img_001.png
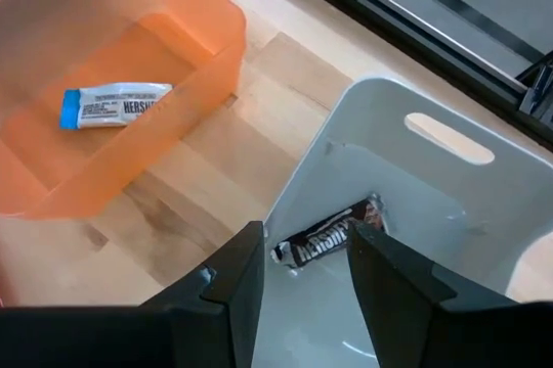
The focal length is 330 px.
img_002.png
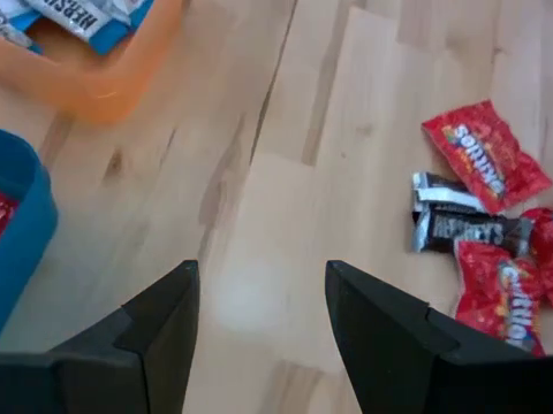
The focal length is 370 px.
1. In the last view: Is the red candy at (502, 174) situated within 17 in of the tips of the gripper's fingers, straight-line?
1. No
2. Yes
2.
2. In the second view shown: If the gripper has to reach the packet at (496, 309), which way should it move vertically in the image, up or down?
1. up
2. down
2.
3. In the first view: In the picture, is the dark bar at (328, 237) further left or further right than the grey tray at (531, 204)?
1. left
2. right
1.
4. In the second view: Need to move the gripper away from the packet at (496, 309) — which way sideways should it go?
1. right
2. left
2.
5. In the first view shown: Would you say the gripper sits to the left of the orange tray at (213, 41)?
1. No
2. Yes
1.
